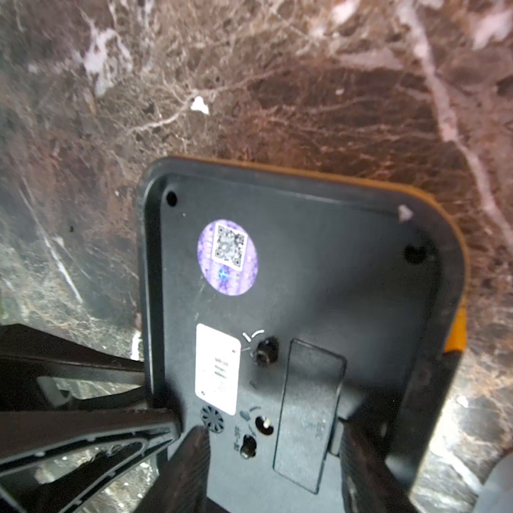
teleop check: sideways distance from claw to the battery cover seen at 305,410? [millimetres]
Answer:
Right: 11 mm.
